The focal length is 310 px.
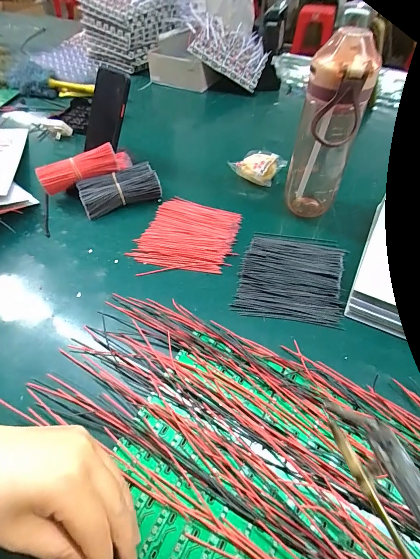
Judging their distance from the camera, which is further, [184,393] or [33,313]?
[33,313]

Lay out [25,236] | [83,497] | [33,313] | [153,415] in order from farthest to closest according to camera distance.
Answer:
[25,236]
[33,313]
[153,415]
[83,497]

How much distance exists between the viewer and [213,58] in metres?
0.723

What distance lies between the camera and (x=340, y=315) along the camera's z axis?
1.149ft

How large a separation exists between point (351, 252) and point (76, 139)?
0.576m

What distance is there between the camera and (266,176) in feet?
1.667

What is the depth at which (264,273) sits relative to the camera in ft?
1.263

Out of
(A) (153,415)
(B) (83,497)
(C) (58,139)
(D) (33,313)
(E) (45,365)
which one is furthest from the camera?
(C) (58,139)

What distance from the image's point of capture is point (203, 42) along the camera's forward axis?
2.428 feet

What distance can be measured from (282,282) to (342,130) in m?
0.192

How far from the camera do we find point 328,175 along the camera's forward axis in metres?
0.446

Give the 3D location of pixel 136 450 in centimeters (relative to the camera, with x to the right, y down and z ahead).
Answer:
(-6.2, 14.5, 26.1)

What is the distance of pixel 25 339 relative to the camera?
0.335m

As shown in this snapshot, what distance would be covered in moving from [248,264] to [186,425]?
0.205 m

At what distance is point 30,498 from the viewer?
0.168m

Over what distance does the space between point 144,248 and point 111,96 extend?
32.9cm

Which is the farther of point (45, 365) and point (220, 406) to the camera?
point (45, 365)

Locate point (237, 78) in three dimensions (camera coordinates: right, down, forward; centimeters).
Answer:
(6.5, -47.7, 72.9)

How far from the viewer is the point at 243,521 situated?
22.9cm

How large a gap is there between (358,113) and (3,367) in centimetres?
46.9

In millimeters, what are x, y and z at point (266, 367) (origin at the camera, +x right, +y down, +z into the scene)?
(56, 87, 305)

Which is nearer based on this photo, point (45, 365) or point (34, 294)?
point (45, 365)
